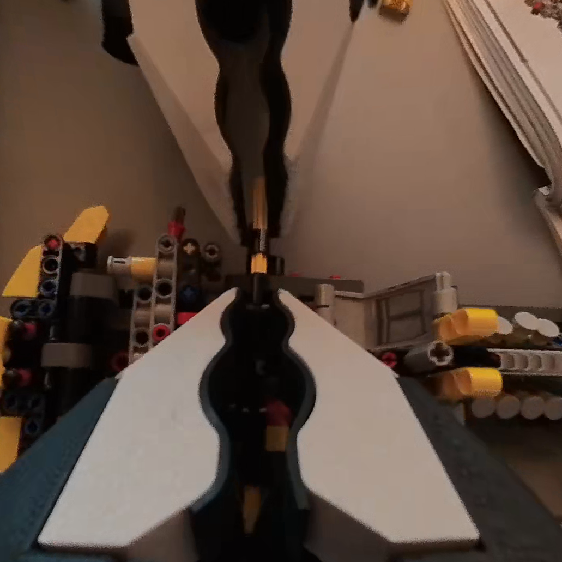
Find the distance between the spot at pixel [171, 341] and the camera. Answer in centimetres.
10.4
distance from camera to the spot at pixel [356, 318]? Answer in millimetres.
162
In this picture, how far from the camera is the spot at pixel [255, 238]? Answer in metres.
0.144
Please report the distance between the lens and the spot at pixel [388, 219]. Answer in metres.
0.205
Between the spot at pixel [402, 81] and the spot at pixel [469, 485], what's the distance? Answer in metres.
0.213
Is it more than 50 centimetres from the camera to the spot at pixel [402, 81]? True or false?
false
